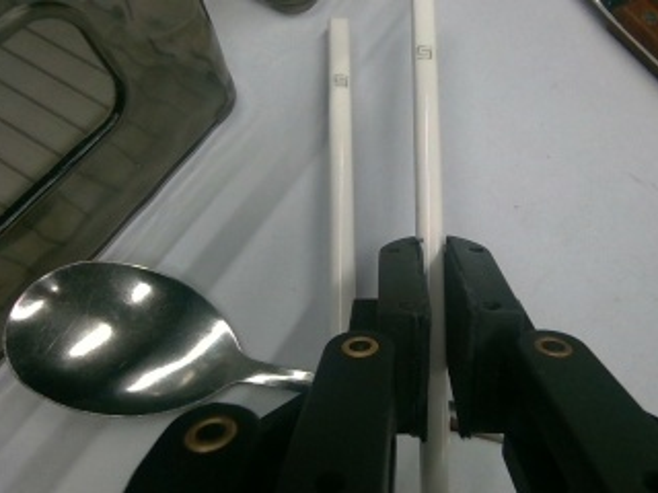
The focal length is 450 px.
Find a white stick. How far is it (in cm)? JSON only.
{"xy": [340, 64], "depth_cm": 15.1}
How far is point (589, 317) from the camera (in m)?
0.127
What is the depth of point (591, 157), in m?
0.147
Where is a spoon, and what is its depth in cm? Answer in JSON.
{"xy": [122, 346], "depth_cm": 10.5}
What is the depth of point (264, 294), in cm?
12.5
